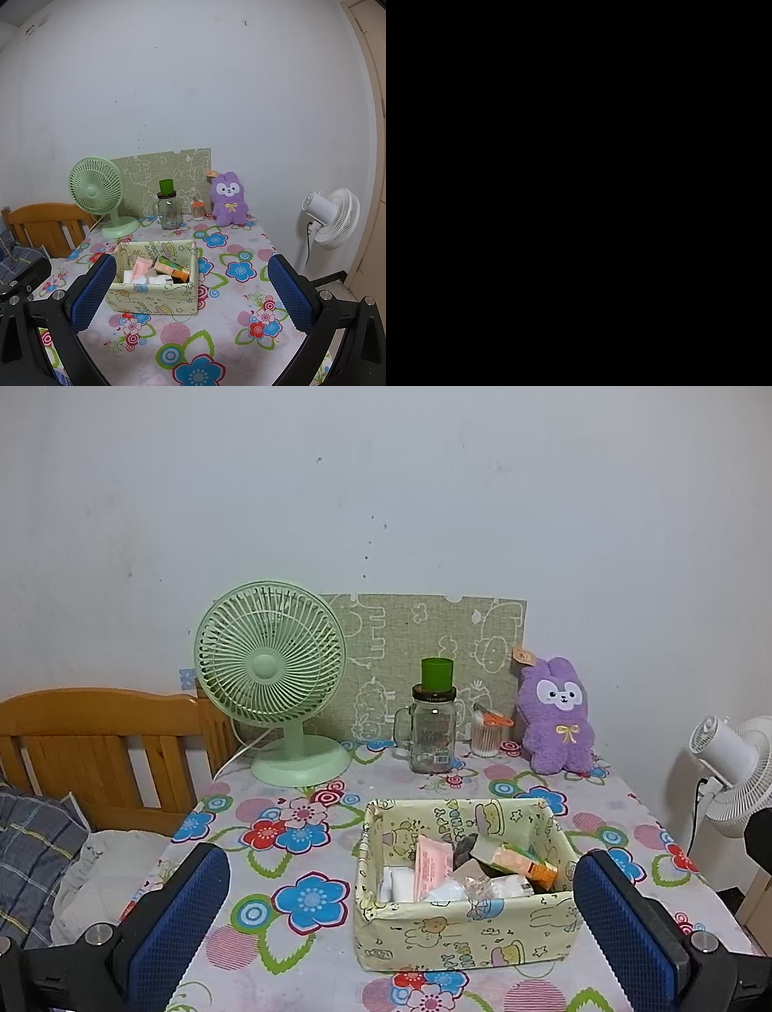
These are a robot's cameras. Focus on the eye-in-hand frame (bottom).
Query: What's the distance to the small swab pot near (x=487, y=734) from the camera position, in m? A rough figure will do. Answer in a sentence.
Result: The distance between the lens and the small swab pot near (x=487, y=734) is 0.74 metres.
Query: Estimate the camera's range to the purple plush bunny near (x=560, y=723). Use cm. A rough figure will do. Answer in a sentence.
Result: In this image, the depth of the purple plush bunny near (x=560, y=723) is roughly 68 centimetres.
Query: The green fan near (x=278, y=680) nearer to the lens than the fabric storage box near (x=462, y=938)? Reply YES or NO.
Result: NO
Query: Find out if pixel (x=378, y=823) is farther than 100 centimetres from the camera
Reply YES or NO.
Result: NO
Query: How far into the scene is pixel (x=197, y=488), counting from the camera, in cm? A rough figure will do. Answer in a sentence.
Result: Pixel (x=197, y=488) lies at roughly 68 centimetres from the camera.
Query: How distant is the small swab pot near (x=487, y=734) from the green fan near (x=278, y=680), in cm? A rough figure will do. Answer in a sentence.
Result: The direct distance between the green fan near (x=278, y=680) and the small swab pot near (x=487, y=734) works out to 39 centimetres.
